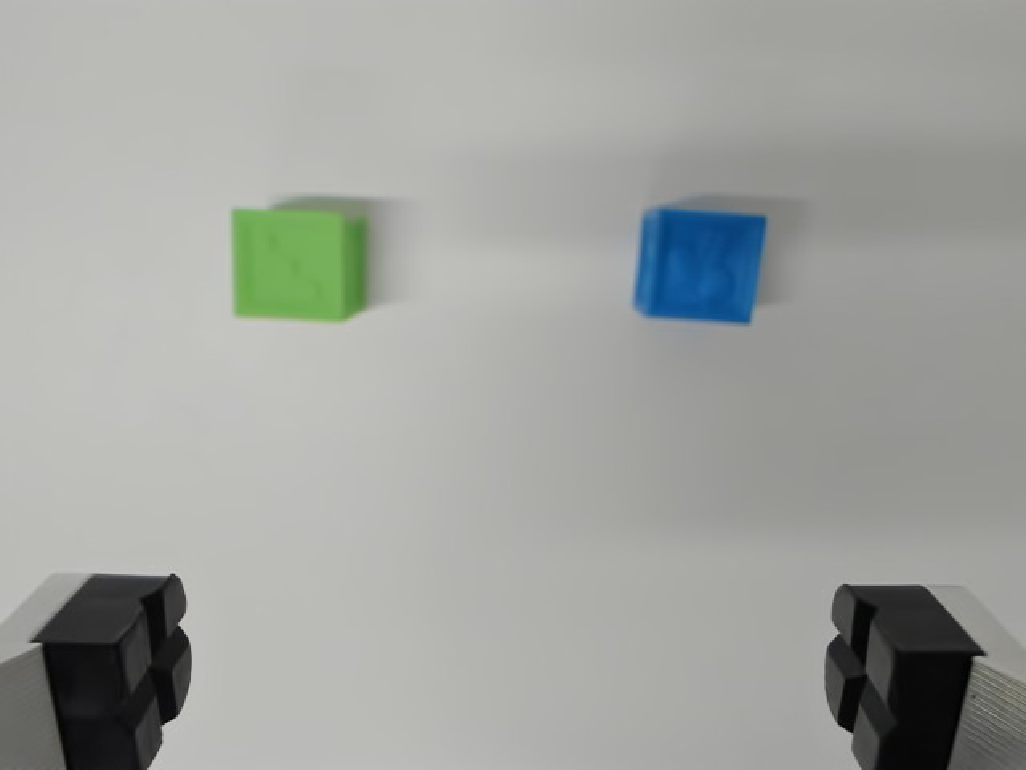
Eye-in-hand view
Query: width of the green cube near (295, 265)?
A: 0.070 m B: 0.044 m
Result: A: 0.070 m
Query: Along the viewing direction, how far away is the green cube near (295, 265)?
A: 1.610 m B: 0.207 m C: 0.409 m D: 0.812 m
Result: C: 0.409 m
